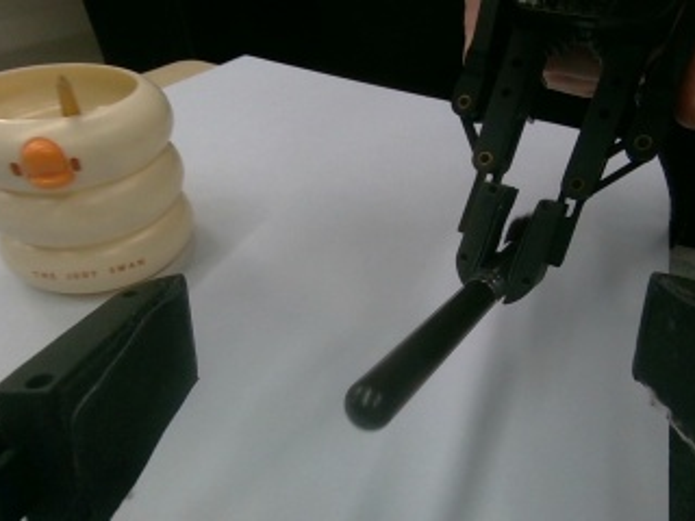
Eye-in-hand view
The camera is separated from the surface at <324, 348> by 24.3 cm.
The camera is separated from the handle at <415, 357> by 12.0 cm.
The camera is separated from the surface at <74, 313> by 25.6 cm.
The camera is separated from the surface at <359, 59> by 106.7 cm.
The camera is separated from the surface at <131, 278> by 26.4 cm.
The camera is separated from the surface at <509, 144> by 16.9 cm.
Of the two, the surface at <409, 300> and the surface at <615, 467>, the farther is the surface at <409, 300>.
